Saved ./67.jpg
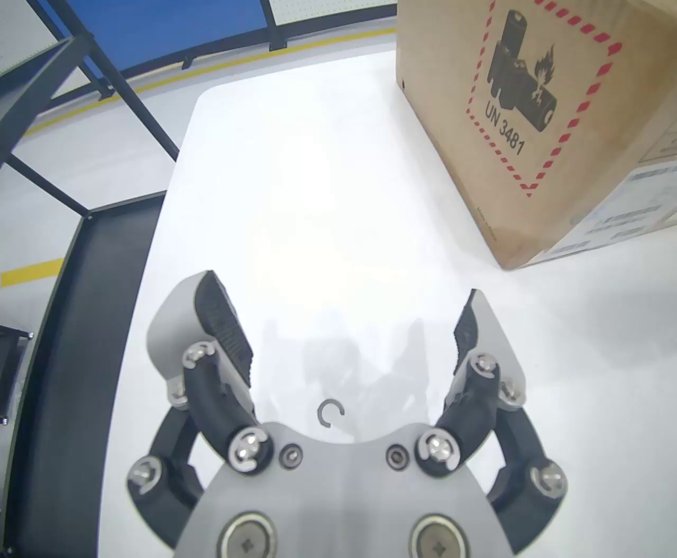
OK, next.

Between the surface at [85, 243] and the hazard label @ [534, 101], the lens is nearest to the hazard label @ [534, 101].
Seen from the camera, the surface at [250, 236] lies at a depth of 25 cm.
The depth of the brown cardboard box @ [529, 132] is 14 cm.
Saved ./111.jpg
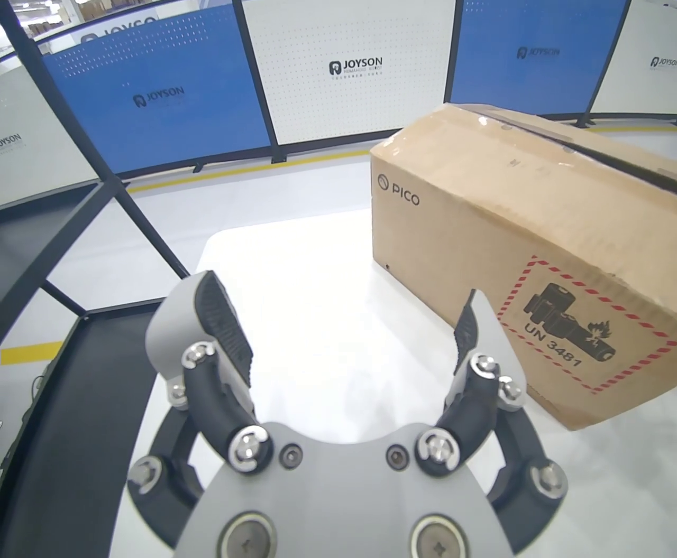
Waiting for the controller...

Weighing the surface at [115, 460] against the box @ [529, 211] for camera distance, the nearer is the box @ [529, 211].
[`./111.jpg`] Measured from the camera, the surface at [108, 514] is 40 cm away.
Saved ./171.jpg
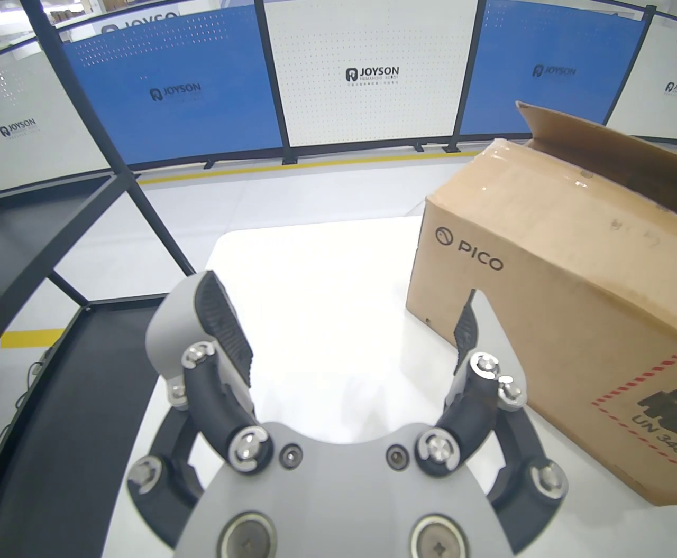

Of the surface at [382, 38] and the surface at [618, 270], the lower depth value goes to the surface at [618, 270].
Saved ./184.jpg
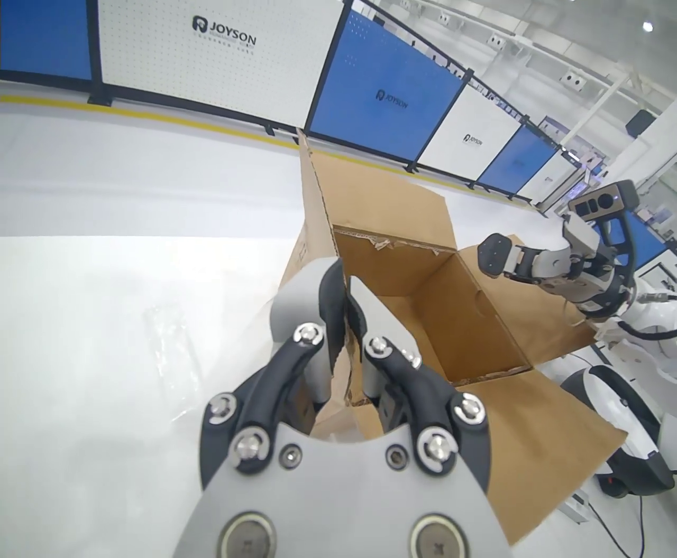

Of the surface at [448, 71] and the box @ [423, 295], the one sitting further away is the surface at [448, 71].
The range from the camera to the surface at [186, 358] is 32 cm.
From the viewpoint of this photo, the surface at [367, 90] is 213 cm away.
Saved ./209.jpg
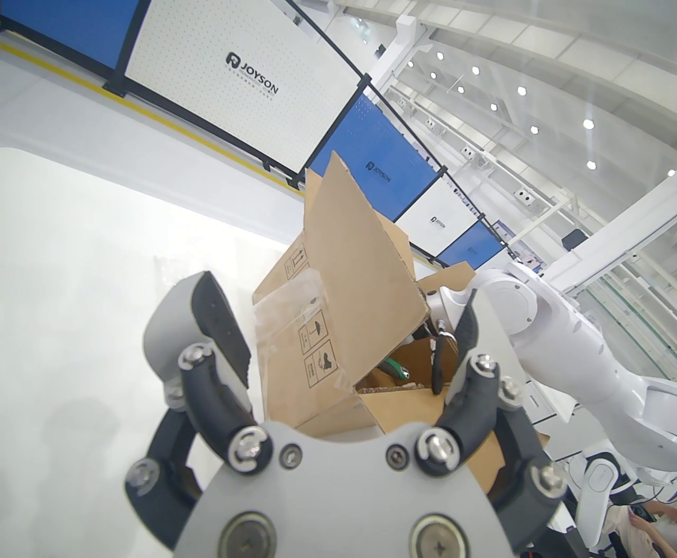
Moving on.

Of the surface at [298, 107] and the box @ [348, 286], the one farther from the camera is the surface at [298, 107].
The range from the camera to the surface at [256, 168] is 222 cm.
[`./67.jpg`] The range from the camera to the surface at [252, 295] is 22 cm.
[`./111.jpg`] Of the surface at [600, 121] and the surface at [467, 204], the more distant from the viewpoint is the surface at [600, 121].
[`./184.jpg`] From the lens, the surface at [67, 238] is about 34 cm away.
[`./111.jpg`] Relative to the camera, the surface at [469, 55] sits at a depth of 177 cm.
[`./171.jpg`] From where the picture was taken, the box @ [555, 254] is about 16 cm away.
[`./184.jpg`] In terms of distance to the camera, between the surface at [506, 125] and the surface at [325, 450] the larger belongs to the surface at [506, 125].
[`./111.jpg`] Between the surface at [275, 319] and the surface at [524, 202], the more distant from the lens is the surface at [275, 319].
